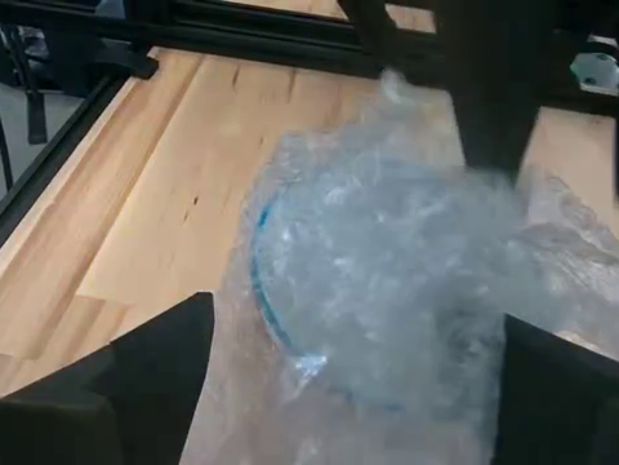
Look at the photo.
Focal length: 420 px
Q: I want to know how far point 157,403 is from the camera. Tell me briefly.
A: Looks like 2.7 inches.
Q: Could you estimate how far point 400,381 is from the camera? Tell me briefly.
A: Looks like 3.6 inches.
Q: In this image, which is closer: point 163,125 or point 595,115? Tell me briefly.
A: Point 163,125 sits closer.
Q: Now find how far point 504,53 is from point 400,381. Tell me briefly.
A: Estimated: 2.6 inches.
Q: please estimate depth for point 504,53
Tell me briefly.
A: Maybe 2.8 inches.
